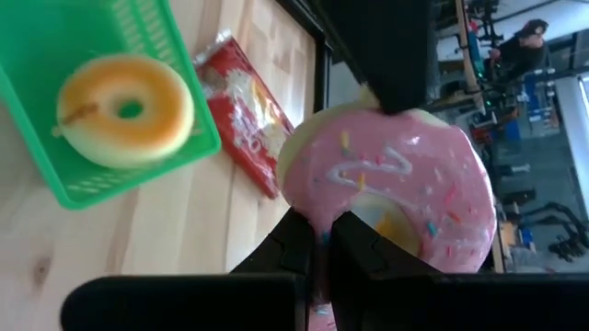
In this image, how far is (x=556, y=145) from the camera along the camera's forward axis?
377.2cm

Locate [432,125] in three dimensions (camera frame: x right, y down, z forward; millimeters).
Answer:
(41, -11, 88)

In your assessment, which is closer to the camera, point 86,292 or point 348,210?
point 86,292

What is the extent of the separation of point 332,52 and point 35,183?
43.7 centimetres

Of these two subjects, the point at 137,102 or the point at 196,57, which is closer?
the point at 137,102

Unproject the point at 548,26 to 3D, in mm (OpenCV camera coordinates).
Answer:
(2778, -1477, 3214)

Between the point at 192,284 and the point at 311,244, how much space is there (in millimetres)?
41

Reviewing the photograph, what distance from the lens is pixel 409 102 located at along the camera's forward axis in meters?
0.079

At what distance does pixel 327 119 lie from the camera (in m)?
0.087

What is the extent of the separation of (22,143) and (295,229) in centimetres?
20.1

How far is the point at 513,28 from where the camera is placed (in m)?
3.288

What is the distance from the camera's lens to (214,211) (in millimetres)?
291

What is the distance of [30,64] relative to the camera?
0.194 m

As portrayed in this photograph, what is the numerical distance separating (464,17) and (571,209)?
2.498 metres

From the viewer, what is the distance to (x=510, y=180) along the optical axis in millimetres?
3950

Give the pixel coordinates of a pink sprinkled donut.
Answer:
[396,199]

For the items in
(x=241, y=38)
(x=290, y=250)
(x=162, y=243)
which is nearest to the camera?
(x=290, y=250)

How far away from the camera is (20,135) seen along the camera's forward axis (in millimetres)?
184

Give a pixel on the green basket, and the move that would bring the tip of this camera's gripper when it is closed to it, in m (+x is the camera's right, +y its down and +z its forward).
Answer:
[55, 55], offset (-0.175, -0.092, 0.096)
